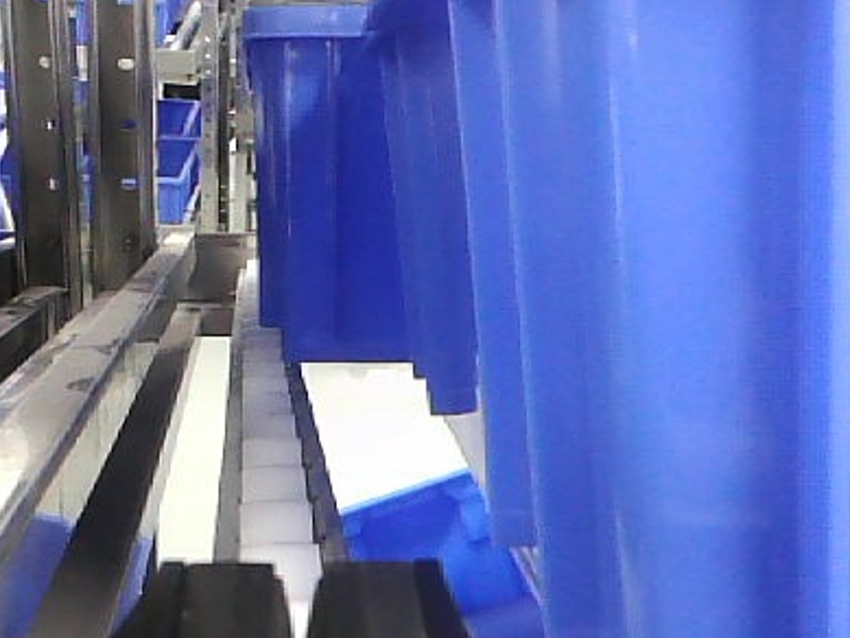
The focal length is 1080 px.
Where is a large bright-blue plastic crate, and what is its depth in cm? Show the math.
Location: (331, 265)
Endpoints: (301, 8), (337, 358)
Size in the image = √((337 - 301)² + (358 - 8)²) = 352 px
Physical size ≈ 17.7 cm
Distance = focal length · physical size / size in the image = 1080 · 17.7 / 352 = 54.3 cm
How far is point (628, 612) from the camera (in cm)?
19.2
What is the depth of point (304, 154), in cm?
50.6
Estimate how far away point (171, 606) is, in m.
0.097
